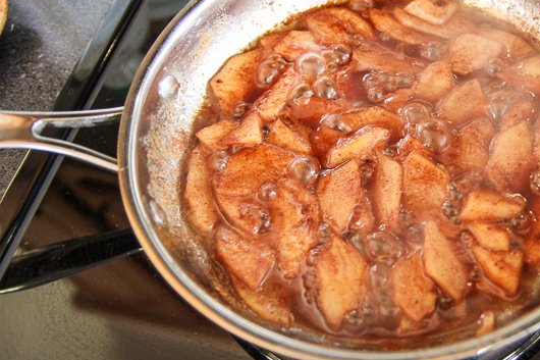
Could you estimate how far the apple slice at pixel 293,226 is from the camera in mm?
419 mm

Would the apple slice at pixel 293,226 make it through a 40 mm-wide passage? (yes/no)
yes

